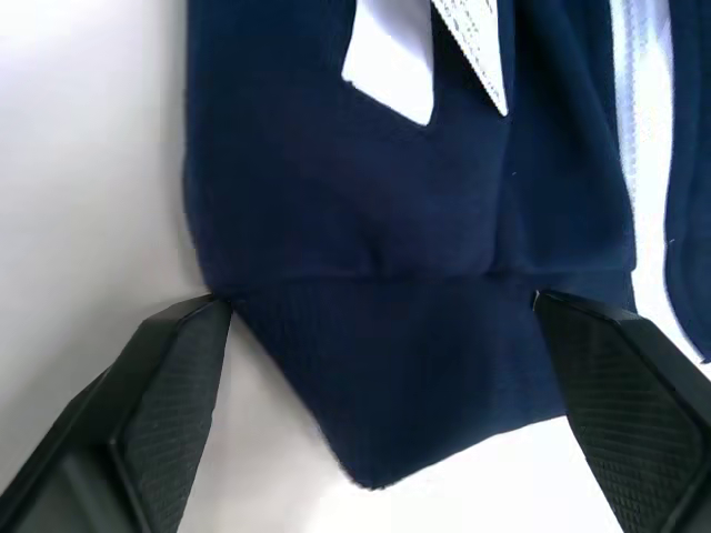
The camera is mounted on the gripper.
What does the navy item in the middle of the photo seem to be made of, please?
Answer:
Soft fabric
how far away is the navy ribbed hem at [378, 368] from the surface at [586, 180]
Use inches.
Answer:
3.4 inches
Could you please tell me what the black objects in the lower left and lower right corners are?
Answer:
Gripper fingers
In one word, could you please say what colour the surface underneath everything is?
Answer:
White
